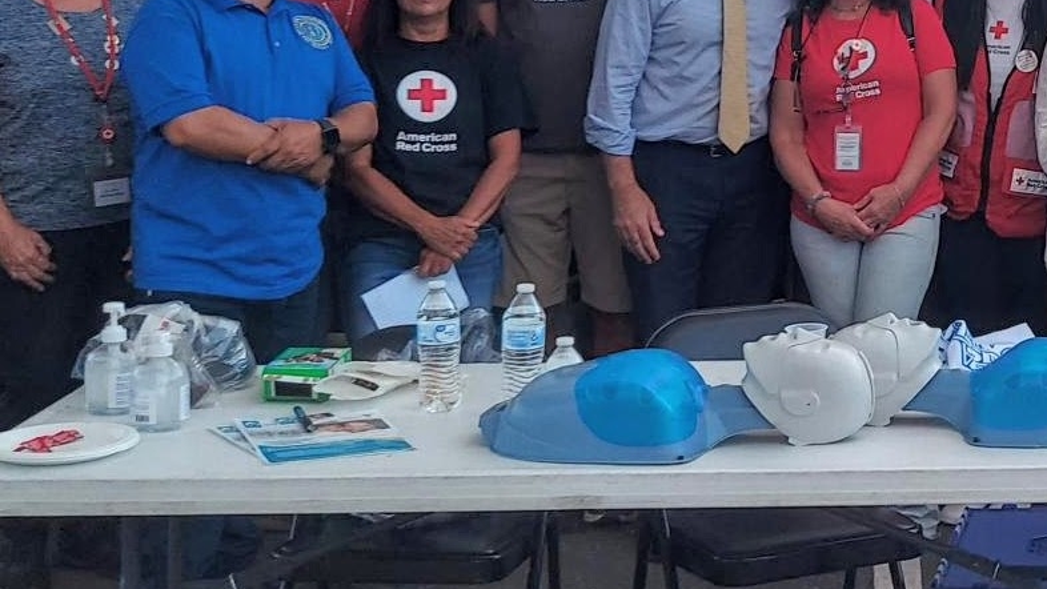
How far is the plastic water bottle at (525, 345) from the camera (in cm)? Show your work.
Edge pixels: (520, 283), (520, 390)
Real size ≈ 18.8 cm
Size in pixels = 390 - 283 = 107 px
Focal length ≈ 1640 px
Distance = focal length × real size / size in pixels = 1640 × 18.8 / 107 = 288.1 cm
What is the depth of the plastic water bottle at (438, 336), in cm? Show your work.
Edge pixels: (438, 276), (438, 412)
Real size ≈ 23.2 cm
Size in pixels = 412 - 276 = 136 px
Distance = focal length × real size / size in pixels = 1640 × 23.2 / 136 = 279.8 cm
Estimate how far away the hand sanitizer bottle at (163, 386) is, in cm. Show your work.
Edge pixels: (160, 328), (159, 432)
Real size ≈ 16.6 cm
Size in pixels = √((160 - 159)² + (432 - 328)²) = 104 px
Distance = focal length × real size / size in pixels = 1640 × 16.6 / 104 = 261.8 cm
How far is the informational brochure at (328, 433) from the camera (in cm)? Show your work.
Edge pixels: (227, 439), (389, 424)
Real size ≈ 25.5 cm
Size in pixels = √((389 - 227)² + (439 - 424)²) = 163 px
Distance = focal length × real size / size in pixels = 1640 × 25.5 / 163 = 256.6 cm
